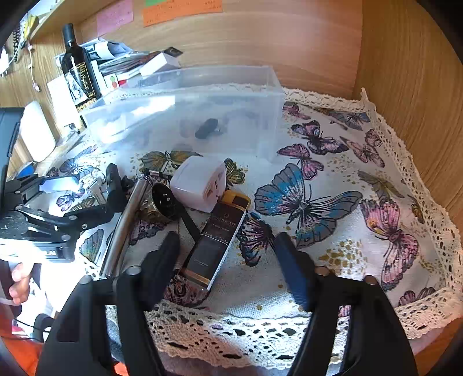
**If a scanner read the photo column by column starting from the right, which would it reach first: the long metal tube or the white cube adapter?**
the white cube adapter

**Which way, right or left, should the view swing so the shot moves off the long metal tube and onto the white cube adapter?**
right

